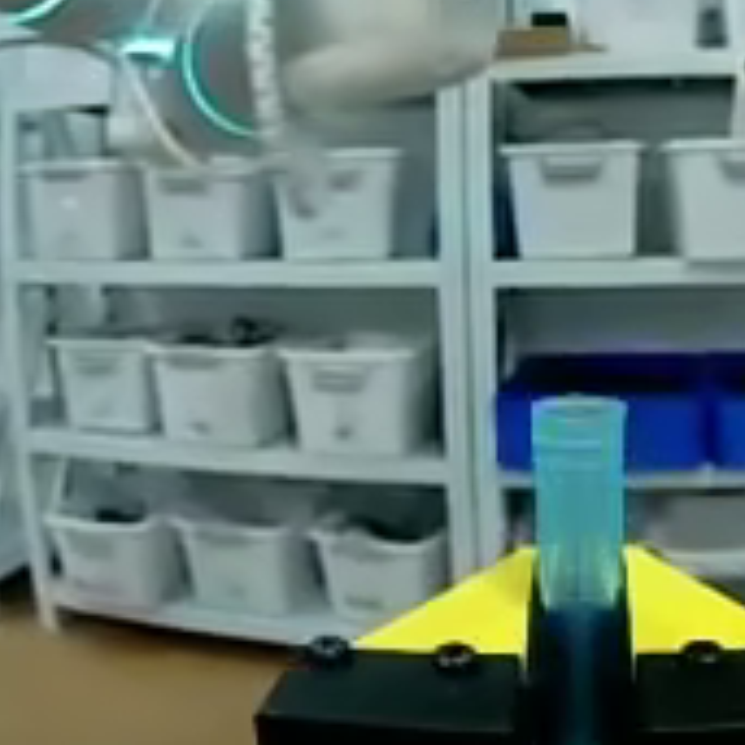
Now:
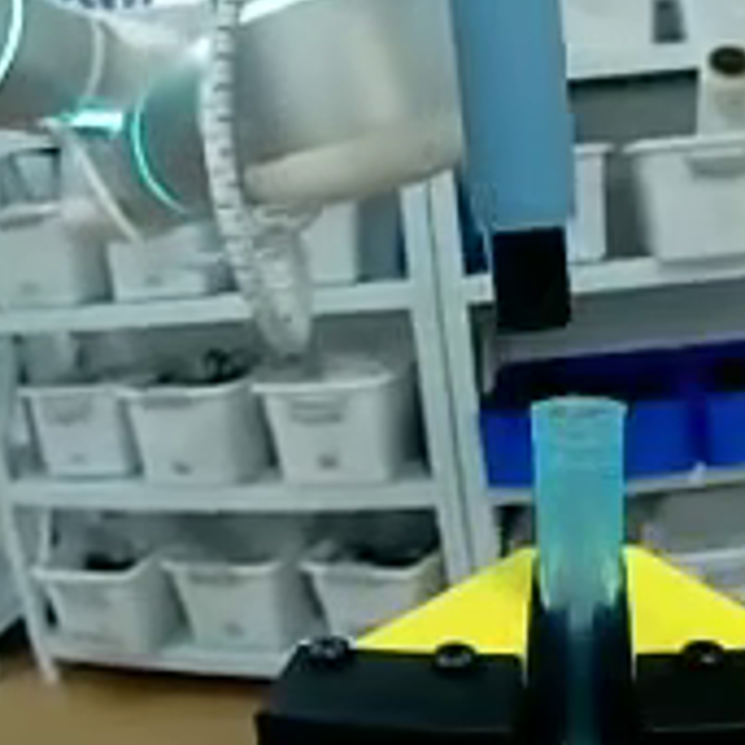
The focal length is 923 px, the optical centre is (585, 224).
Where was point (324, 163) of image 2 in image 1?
[357, 57]
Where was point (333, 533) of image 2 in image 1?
[343, 504]
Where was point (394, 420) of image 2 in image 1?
[413, 396]
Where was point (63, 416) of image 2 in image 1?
[88, 367]
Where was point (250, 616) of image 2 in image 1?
[254, 579]
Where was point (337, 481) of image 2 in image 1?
[352, 452]
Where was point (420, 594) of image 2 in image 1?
[424, 581]
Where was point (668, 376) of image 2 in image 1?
[686, 377]
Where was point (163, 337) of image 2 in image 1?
[193, 299]
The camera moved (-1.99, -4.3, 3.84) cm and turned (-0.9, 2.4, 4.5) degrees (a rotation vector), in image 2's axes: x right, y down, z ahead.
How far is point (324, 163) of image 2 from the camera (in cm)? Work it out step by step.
Match in image 1: (357, 57)
Lens distortion: too large to triangulate
Depth ≈ 34.0 cm
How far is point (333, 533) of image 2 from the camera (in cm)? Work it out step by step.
Match in image 1: (343, 504)
Lens distortion: too large to triangulate
Depth ≈ 206.6 cm
